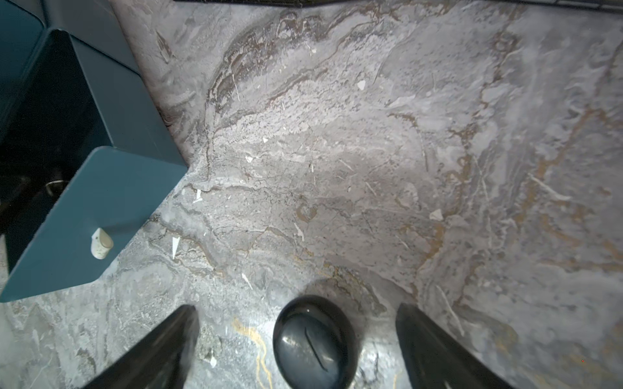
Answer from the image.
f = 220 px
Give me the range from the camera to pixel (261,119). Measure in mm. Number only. 175
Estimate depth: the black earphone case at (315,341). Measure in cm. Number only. 11.7
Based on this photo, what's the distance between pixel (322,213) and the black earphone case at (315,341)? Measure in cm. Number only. 6.8
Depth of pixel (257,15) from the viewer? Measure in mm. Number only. 189
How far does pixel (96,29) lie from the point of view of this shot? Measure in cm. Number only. 23.1
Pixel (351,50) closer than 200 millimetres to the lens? Yes
